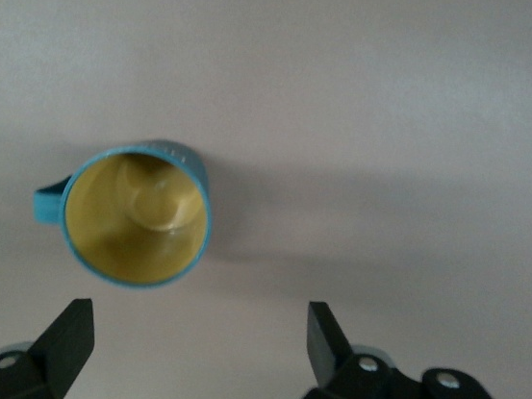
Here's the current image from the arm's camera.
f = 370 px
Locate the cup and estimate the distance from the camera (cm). 138,221, 29.9 cm
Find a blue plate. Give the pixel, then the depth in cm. I don't see a blue plate.
